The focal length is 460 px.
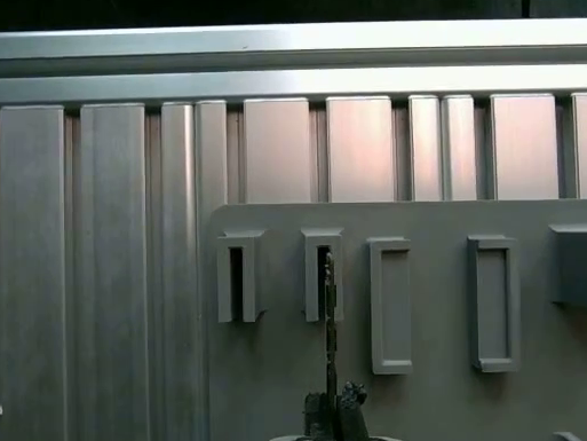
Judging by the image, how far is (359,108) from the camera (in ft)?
0.706

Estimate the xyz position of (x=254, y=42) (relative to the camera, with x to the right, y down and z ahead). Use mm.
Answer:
(-18, -85, 216)

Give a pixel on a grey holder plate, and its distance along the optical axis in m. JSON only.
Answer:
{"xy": [427, 395], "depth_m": 0.206}

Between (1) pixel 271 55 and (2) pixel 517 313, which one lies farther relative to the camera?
(1) pixel 271 55

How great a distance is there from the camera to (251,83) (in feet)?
0.709

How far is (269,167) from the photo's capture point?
0.215 meters

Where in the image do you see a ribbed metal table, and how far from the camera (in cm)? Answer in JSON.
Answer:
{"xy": [72, 281], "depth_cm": 21.6}

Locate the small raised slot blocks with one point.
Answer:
(323,274)

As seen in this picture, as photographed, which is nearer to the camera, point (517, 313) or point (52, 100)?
point (517, 313)

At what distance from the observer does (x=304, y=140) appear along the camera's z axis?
0.215 m

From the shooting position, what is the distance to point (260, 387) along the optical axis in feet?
0.683

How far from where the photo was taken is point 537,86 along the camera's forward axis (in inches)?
8.44

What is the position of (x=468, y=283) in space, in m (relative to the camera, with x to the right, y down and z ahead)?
(0.080, 0.029, 0.206)

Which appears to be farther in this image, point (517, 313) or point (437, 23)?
point (437, 23)

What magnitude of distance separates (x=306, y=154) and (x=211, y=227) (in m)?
0.056

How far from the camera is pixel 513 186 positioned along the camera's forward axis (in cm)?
21.4

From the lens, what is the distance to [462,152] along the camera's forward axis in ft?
0.702

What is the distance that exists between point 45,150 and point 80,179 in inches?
0.85

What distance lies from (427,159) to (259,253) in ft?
0.298

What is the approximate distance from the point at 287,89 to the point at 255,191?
5.1 cm
